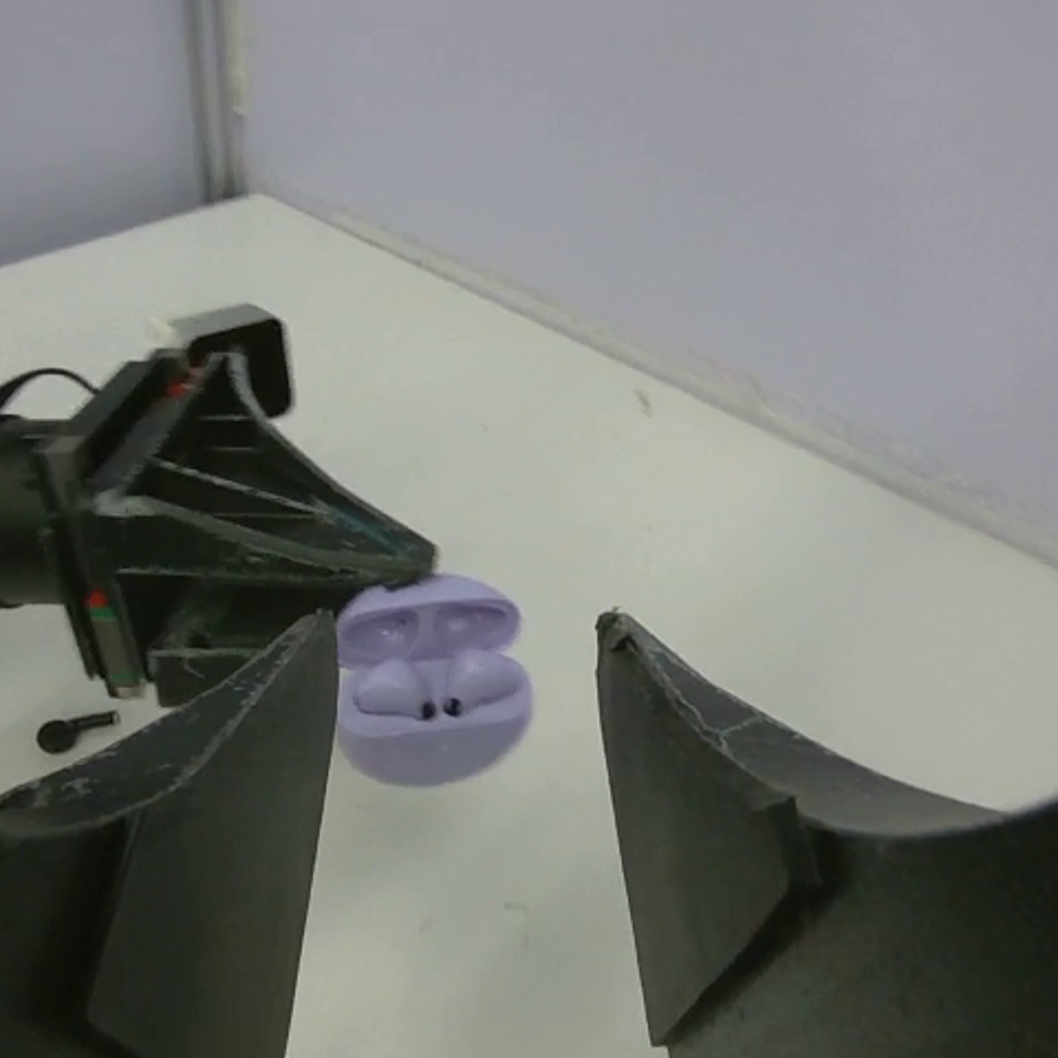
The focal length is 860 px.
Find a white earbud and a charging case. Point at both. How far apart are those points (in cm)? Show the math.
White earbud: at (393, 688), depth ≈ 20.4 cm
Charging case: at (437, 618), depth ≈ 21.1 cm
Difference across the image ≈ 1.9 cm
Depth difference = 21.1 − 20.4 = 0.7 cm
Total distance = √(difference across the image² + depth difference²) = √(1.9² + 0.7²) = 2.0 cm
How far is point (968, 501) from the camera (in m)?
0.540
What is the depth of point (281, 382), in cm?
33.6
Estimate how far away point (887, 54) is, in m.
0.456
